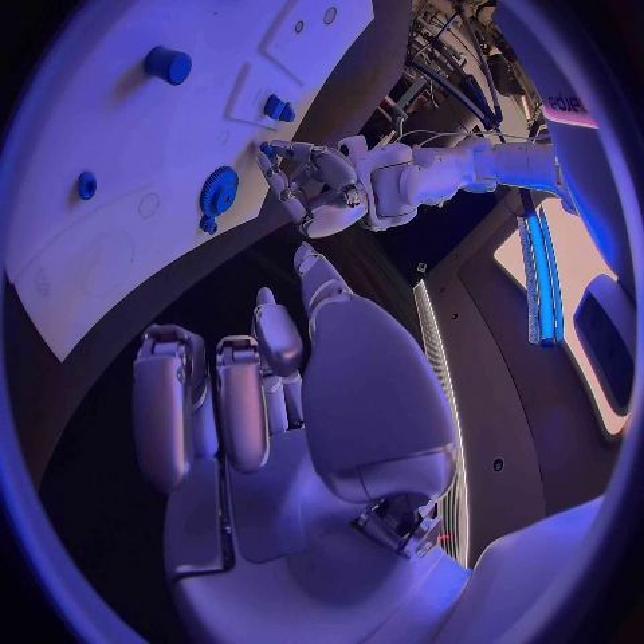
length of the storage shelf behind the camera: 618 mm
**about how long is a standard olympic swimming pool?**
an olympic swimming pool is 50 metres long.

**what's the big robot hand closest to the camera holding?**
nothing, it's empty

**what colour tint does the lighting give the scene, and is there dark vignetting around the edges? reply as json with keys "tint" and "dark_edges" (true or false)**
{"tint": "blue-purple", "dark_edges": true}

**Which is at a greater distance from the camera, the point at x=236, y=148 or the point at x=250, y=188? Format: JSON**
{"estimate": "point at x=250, y=188"}

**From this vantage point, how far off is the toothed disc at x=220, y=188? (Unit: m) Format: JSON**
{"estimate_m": 0.191}

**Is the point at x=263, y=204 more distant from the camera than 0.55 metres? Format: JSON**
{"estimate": false}

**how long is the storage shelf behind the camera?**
the storage shelf is 618 mm long.

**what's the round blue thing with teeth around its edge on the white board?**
a gear

